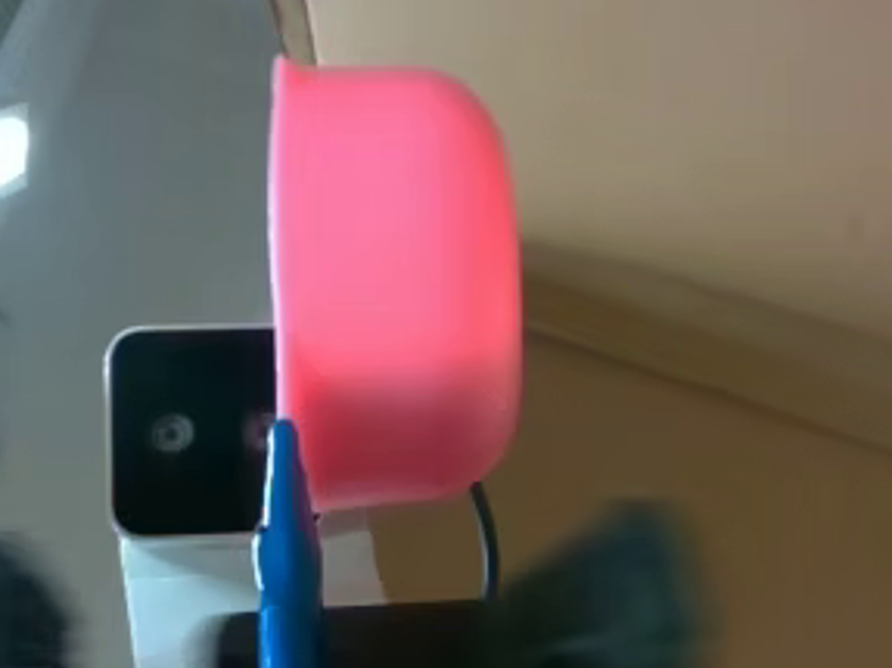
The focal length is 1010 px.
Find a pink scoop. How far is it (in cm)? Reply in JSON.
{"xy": [386, 175], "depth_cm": 14.3}
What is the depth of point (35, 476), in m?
2.335
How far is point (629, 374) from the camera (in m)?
1.034
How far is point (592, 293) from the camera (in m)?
1.067
